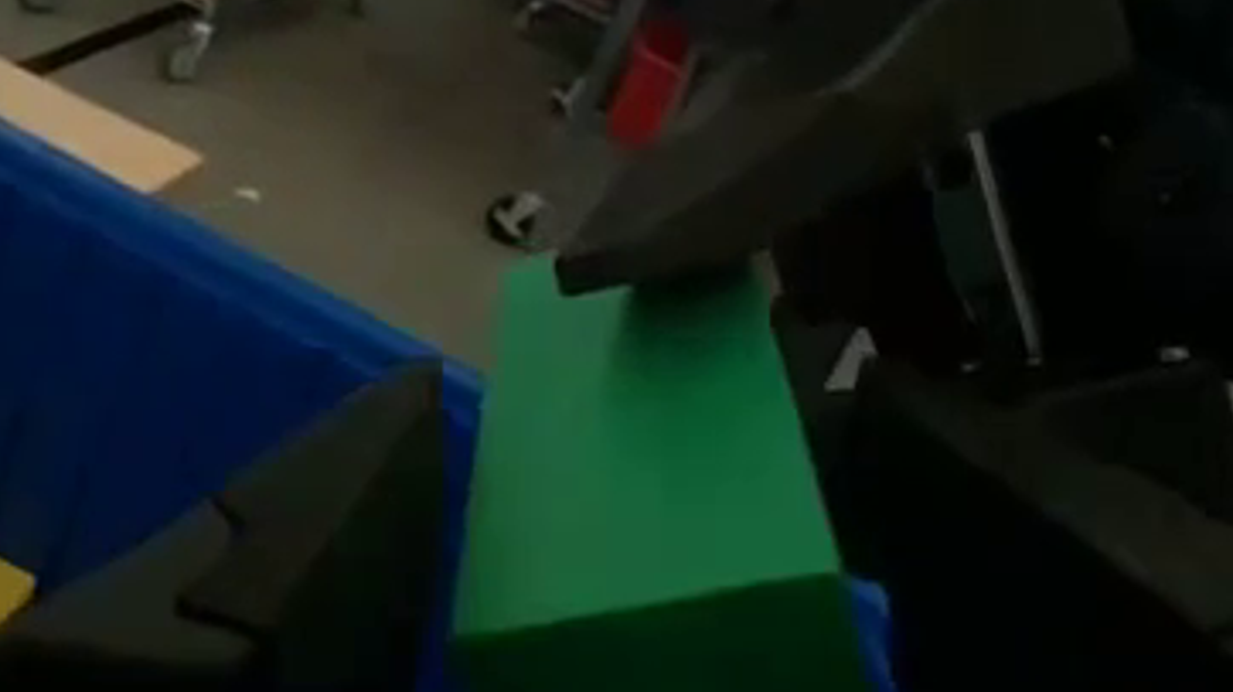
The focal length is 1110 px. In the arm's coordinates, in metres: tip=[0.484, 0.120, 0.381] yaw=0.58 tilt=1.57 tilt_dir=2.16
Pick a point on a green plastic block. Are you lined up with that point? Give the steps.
Green plastic block: at (635, 495)
Spot straight below the gripper: (662, 405)
Error right in the image ≈ -0.002 m
Error up in the image ≈ -0.013 m
Image right, in the arm's axes = (cos(yaw), sin(yaw)) = (cos(0.58), sin(0.58)) = (0.836, 0.548)
Image up, in the arm's axes = (-sin(yaw), cos(yaw)) = (-0.548, 0.836)
Move = error right * image right + error up * image up = -0.002 * (0.836, 0.548) + (-0.013) * (-0.548, 0.836) = (0.005, -0.012) m
Goal = tip + move = (0.484, 0.120) + (0.005, -0.012) = (0.489, 0.108) m
Length of the move = sqrt(0.005^2 + (-0.012)^2) = 0.013 m
Lined up (within 0.02 m)? 0.013 < 0.02, so yes
